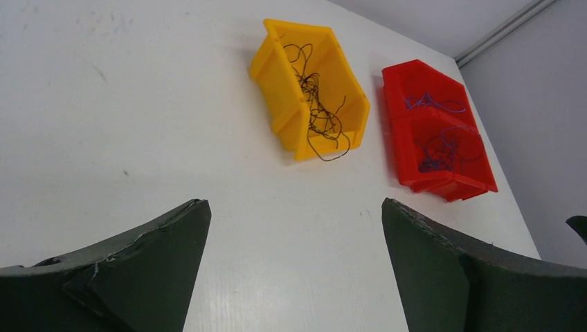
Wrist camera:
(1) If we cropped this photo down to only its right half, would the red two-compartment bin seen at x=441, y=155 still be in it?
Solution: yes
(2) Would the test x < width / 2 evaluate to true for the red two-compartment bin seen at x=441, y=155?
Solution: no
